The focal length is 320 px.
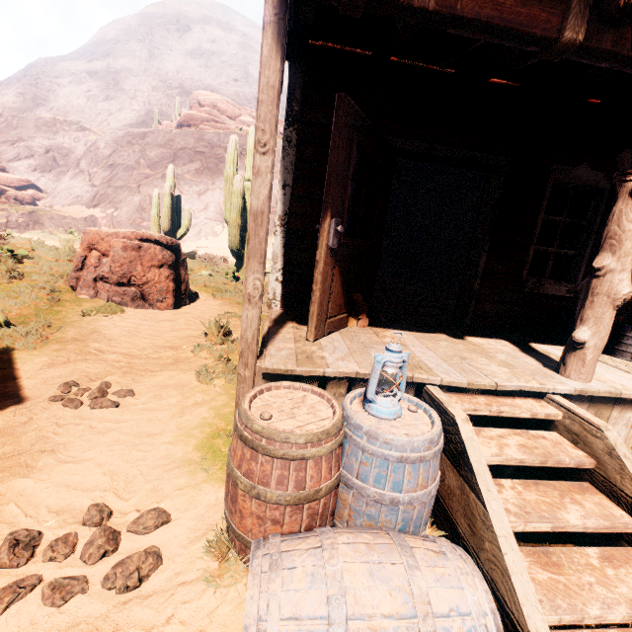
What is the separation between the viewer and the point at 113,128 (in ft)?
198

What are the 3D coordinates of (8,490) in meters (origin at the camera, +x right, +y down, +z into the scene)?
(-2.04, 1.16, 2.10)

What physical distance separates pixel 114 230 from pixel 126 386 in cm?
429

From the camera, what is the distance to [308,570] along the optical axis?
4.27ft

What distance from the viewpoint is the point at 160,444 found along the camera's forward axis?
271 cm

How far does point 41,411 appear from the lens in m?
2.94

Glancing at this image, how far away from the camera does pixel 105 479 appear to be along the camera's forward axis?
2273 millimetres

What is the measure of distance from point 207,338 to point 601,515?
5.07 metres

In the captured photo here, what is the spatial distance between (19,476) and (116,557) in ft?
3.55

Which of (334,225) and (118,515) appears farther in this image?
(334,225)

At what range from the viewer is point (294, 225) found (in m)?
4.12

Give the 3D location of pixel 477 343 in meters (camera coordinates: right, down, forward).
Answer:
(1.98, 0.33, 3.87)

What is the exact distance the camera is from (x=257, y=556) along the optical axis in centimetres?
136

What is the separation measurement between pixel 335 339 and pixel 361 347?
0.30 metres

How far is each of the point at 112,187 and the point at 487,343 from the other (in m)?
40.9

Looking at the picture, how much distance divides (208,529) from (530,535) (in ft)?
7.78

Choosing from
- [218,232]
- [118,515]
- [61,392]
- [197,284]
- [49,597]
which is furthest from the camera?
[218,232]

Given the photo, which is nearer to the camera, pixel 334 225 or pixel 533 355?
pixel 334 225

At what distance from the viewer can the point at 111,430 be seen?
2840mm

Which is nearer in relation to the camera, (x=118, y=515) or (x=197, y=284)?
(x=118, y=515)

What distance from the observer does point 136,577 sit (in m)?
1.66

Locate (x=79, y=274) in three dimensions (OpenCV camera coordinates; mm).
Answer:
(-4748, -843, 6344)

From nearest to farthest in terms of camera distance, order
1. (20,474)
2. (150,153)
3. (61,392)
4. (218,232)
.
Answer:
(20,474) → (61,392) → (218,232) → (150,153)
